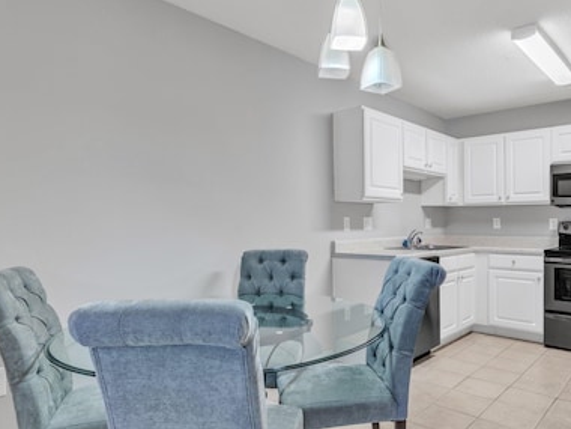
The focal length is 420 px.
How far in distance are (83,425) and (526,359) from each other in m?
3.25

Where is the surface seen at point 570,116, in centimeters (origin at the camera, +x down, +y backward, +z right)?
(-100, -392, 292)

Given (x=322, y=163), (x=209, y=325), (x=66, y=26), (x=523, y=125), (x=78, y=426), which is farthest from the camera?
(x=523, y=125)

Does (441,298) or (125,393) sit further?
(441,298)

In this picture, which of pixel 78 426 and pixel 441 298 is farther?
pixel 441 298

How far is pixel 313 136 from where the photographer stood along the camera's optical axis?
3371 millimetres

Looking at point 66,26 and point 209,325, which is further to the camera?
point 66,26

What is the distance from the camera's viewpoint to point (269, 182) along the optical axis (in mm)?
3051

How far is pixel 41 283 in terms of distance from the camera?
203 centimetres

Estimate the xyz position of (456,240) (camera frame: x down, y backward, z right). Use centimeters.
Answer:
(31, -480, 208)

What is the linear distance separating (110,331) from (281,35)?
2.44 meters

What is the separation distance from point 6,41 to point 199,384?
1867mm

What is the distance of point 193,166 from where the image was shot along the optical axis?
2.65m

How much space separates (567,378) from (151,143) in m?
3.26

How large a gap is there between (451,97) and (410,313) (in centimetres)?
311

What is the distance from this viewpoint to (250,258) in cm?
265

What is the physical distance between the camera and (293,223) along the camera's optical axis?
320cm

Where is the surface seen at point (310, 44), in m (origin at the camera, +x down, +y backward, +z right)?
(-1.20, -3.00, 0.20)

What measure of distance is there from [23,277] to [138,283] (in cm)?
65

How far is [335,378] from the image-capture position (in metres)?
1.79

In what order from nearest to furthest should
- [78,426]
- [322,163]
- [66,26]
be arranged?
[78,426] < [66,26] < [322,163]

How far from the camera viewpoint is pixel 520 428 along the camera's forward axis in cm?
219

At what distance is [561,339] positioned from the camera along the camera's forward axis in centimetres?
340
